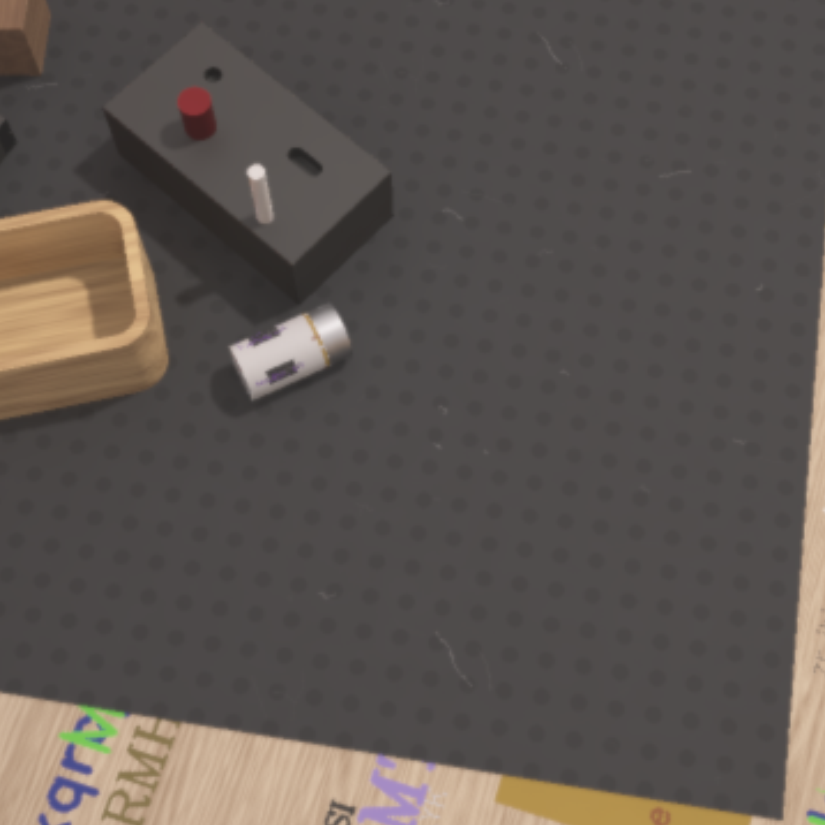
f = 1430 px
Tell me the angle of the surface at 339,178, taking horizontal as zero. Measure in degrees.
0°.
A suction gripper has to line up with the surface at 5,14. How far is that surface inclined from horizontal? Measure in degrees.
1°.
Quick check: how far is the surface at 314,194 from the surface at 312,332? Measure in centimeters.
6 cm.
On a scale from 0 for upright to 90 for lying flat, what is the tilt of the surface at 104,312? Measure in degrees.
90°.
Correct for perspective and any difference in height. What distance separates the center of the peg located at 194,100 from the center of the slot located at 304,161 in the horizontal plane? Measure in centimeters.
5 cm.
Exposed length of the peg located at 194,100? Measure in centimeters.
2 cm.
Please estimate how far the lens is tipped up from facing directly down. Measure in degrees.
23°.
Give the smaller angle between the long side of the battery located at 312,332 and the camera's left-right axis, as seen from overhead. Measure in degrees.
27°.
